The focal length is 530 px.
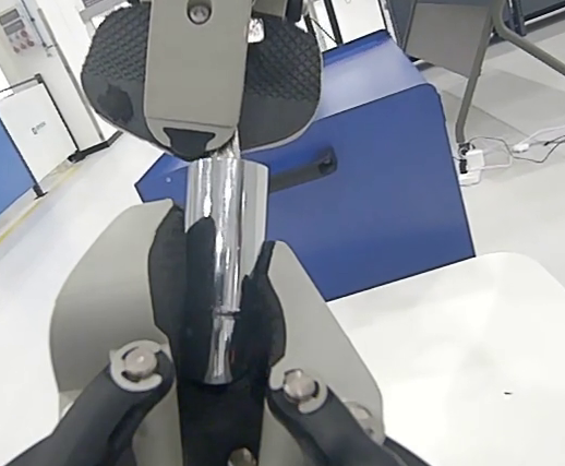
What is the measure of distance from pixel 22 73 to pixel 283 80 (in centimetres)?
674.9

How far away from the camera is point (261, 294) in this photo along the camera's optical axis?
111mm

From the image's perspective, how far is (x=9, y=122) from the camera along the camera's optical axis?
5.206 meters

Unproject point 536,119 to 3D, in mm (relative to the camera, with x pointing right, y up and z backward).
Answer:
(1206, 540, -2630)

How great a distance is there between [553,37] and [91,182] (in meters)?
4.021

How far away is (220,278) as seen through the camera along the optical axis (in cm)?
11.3

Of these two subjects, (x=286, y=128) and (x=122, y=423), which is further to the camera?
(x=286, y=128)

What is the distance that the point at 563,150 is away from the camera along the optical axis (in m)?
2.245

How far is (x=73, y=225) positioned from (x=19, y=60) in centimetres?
310.8

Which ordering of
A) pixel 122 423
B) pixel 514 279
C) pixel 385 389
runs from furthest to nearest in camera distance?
pixel 514 279
pixel 385 389
pixel 122 423

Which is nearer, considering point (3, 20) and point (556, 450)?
point (556, 450)

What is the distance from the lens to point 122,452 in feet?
0.250

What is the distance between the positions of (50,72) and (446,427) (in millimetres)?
6624

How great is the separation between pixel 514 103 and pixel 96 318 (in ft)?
10.381

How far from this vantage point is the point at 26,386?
6.402 feet

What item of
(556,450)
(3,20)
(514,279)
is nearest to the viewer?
(556,450)

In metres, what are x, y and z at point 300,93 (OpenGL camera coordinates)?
(0.004, 0.035, -0.133)

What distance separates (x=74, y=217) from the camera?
405.3 cm

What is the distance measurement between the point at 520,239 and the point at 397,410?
4.863 feet

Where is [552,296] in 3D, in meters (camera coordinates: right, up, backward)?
(0.275, -0.065, -0.557)

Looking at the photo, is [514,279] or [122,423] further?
[514,279]

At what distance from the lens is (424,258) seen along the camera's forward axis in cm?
71.1

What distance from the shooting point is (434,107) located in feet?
2.097
